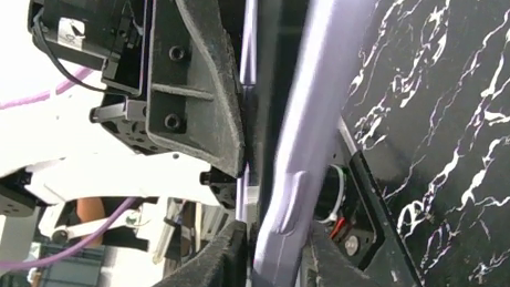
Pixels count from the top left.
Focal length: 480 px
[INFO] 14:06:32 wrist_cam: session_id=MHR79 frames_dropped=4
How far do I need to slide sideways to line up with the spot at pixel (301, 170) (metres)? 0.009m to the right
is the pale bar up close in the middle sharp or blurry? It's blurry.
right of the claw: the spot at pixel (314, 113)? yes
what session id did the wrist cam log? MHR79
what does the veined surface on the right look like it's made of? Marble or a marble-look material
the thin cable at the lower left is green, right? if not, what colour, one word Purple
